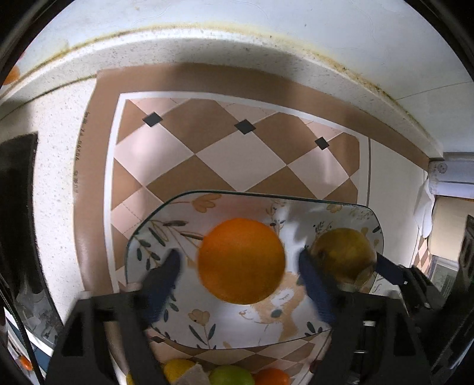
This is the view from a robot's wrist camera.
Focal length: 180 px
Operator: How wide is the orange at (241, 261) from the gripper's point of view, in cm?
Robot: It's about 5.9 centimetres across.
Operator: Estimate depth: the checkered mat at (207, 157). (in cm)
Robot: Around 15.0 centimetres.
